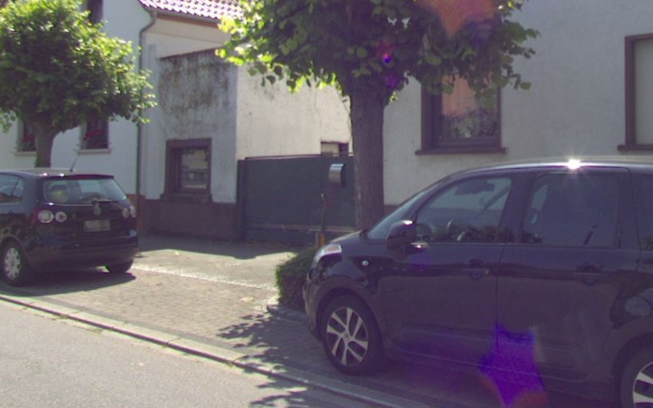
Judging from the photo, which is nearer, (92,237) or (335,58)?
(335,58)

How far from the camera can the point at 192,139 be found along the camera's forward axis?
56.6 ft

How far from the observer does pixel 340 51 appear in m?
8.41

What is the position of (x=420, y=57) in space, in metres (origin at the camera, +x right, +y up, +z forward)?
(1.10, 1.65, 8.73)

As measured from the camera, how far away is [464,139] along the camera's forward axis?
11898 mm

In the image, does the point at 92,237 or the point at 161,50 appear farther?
the point at 161,50

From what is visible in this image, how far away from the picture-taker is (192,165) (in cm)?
1748

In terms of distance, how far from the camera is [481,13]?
25.4 feet

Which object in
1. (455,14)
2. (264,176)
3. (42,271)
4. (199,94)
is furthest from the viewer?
(199,94)

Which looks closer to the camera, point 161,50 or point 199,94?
point 199,94

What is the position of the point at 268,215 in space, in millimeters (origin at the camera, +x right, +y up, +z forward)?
(-1116, -199, 15473)

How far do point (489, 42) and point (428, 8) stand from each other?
29.6 inches

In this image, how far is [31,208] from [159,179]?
7.74m

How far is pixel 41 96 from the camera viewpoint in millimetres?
14525

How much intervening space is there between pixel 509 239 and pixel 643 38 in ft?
19.7

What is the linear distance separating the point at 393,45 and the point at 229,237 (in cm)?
860

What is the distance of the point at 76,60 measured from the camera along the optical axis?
14404mm

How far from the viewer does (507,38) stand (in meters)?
8.23

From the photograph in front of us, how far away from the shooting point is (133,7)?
1891 centimetres

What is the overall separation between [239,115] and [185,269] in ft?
16.0

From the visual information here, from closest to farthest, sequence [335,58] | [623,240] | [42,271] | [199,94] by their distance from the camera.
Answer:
[623,240] < [335,58] < [42,271] < [199,94]

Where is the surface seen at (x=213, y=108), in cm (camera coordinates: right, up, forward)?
(-240, 201, 1665)

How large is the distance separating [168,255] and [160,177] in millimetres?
4125
